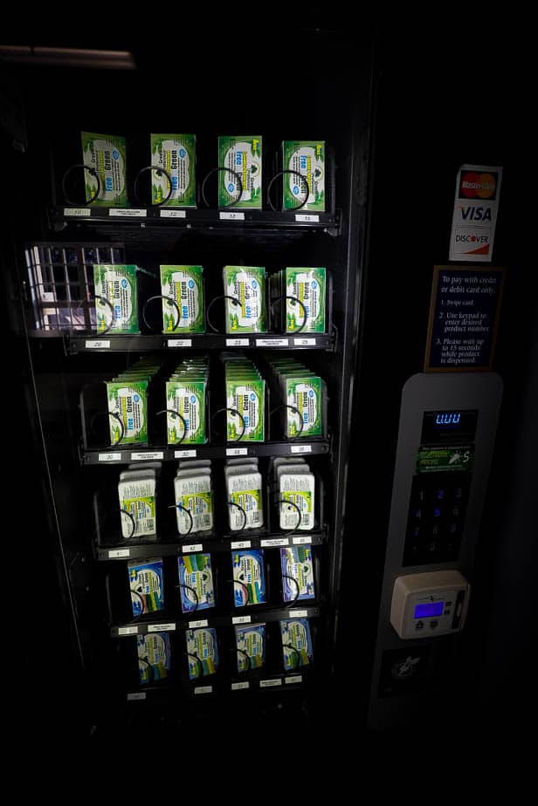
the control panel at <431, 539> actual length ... 59.7 centimetres.
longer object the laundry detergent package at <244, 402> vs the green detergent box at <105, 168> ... The laundry detergent package.
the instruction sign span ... 16.3 centimetres.
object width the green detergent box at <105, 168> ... 7.0 centimetres.
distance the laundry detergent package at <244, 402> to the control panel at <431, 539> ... 40.6 centimetres.
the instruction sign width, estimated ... 10.4 centimetres.
